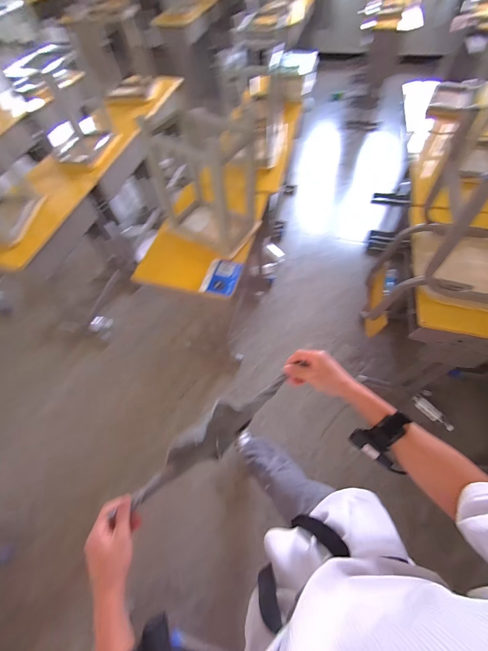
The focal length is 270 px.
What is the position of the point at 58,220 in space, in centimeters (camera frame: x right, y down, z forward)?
(-94.6, -53.7, 136.6)

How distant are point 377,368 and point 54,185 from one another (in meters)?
1.94

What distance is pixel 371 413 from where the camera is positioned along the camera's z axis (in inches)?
17.82

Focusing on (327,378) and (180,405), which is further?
(180,405)

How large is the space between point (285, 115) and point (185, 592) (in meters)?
2.52

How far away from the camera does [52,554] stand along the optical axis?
4.147 feet

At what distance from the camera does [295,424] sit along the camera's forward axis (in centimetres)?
146.5

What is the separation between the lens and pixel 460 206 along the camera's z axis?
0.69 m

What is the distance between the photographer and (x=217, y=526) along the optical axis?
50.34 inches

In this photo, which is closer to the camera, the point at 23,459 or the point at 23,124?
the point at 23,459

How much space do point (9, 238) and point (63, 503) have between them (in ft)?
4.23

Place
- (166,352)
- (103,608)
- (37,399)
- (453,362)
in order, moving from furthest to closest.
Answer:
(166,352), (37,399), (453,362), (103,608)

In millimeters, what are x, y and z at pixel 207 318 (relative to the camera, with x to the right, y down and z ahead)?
(-203, -41, 1476)

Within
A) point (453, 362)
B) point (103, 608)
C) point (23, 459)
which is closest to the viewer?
point (103, 608)

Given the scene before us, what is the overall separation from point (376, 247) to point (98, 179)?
182.4 cm

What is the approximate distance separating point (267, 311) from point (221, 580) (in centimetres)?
136.6

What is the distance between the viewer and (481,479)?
374 mm

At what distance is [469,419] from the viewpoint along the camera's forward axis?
139.9cm

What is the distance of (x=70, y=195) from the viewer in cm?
137.1

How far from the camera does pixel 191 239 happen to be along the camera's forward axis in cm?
109.1

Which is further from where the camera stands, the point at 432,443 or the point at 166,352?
the point at 166,352

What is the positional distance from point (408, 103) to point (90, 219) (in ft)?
6.80

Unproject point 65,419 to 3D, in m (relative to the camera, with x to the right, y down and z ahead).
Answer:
(-0.911, 0.478, 1.364)
